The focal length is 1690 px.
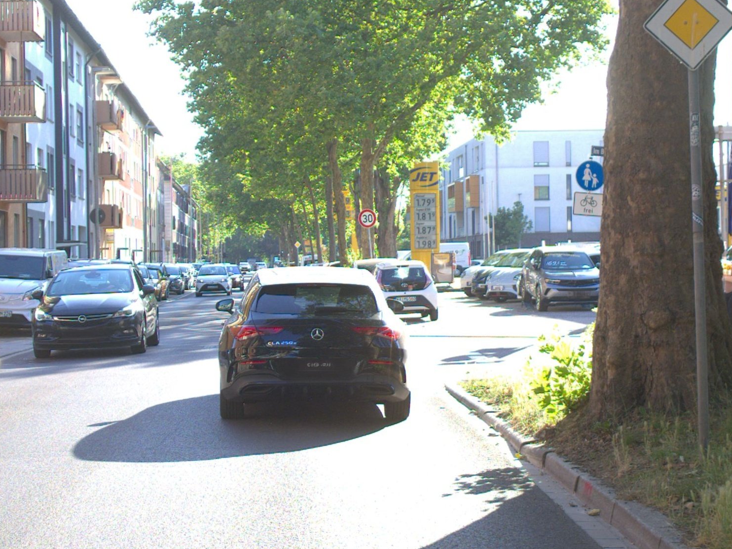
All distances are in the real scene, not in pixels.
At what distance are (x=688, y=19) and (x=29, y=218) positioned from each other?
2099 inches

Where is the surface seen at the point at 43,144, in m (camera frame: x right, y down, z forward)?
(-12.47, -5.00, 65.04)

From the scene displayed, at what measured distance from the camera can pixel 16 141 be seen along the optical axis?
5810 centimetres

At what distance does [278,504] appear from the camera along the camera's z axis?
10486 millimetres

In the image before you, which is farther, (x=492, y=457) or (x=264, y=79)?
(x=264, y=79)

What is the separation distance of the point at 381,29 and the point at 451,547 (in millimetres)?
42819

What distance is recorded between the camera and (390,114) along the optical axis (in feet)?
164

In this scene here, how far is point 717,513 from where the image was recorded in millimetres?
8557

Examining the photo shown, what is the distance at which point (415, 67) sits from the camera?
166 feet

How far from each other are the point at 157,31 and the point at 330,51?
235 inches

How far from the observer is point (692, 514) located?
30.4 ft

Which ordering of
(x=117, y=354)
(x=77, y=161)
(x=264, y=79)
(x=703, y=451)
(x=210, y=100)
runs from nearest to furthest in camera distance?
(x=703, y=451) → (x=117, y=354) → (x=264, y=79) → (x=210, y=100) → (x=77, y=161)

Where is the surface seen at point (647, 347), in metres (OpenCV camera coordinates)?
(2.01, 0.52, 12.10)

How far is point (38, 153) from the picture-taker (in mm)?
62373

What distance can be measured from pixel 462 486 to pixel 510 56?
148 ft

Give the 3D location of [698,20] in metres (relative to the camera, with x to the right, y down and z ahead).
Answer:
(1.98, -1.50, 10.12)

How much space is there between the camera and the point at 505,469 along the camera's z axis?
40.6ft

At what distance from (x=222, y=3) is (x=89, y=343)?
1090 inches

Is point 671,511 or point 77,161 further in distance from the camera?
point 77,161

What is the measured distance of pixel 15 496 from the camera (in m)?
10.9

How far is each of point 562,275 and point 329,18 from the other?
10149 millimetres

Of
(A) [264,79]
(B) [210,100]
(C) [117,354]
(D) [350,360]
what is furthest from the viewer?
(B) [210,100]

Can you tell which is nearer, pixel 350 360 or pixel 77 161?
pixel 350 360
